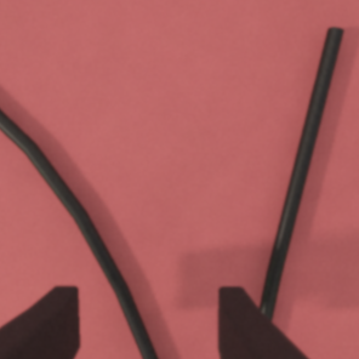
Camera-to-pixel (141, 44) range? Measure in centimetres. Answer in JSON.
Answer: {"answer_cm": 13.7}
Depth reading at pixel (325, 192)? Measure in centimetres. Answer in JSON.
Answer: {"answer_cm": 14.0}
Say the depth of pixel (219, 76). Measure in centimetres. Answer in JSON.
Answer: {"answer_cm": 13.7}
So how far away from us is pixel (167, 96) in this picture? Measure in centimetres. Answer in JSON.
Answer: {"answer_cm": 13.8}
What is the depth value of pixel (279, 50)? Measure in centimetres. Answer in JSON.
Answer: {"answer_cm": 13.7}
